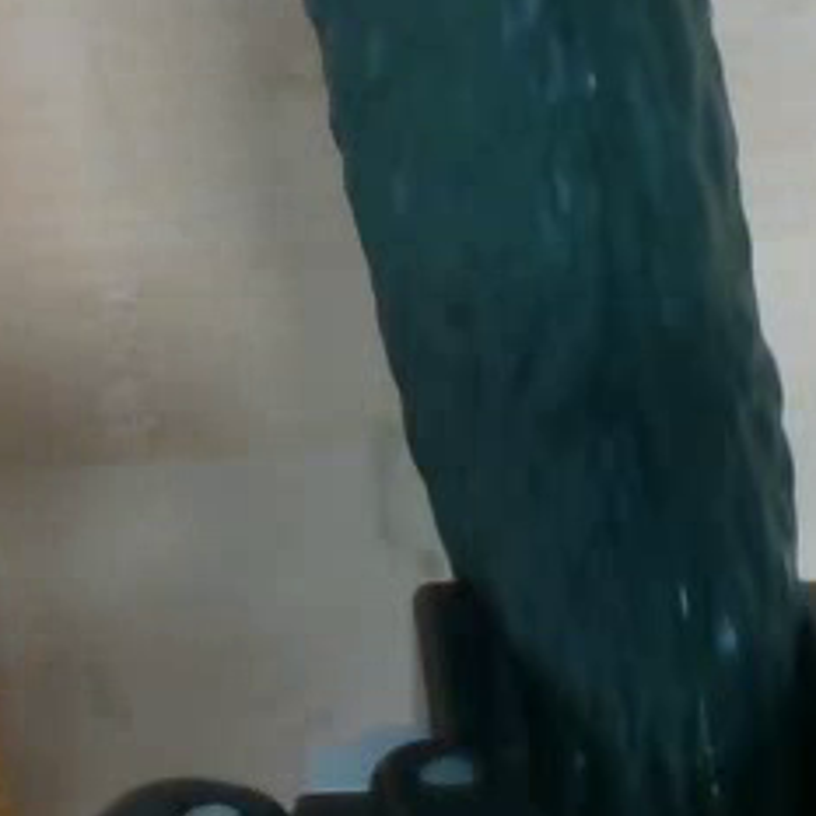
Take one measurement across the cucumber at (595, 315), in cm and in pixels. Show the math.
Physical span ≈ 3.1 cm
Opposite edges: (392, 358), (751, 282)
Apparent span = √((751 − 392)² + (358 − 282)²) = 367 px
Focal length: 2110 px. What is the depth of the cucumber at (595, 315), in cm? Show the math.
Distance = focal length × physical span / apparent span = 2110 × 3.1 / 367 = 17.8 cm
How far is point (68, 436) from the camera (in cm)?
27.6
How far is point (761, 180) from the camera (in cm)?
26.1
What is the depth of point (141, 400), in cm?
27.5
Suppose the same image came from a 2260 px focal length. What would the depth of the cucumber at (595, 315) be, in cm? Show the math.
Distance = focal length × physical span / apparent span = 2260 × 3.1 / 367 = 19.1 cm
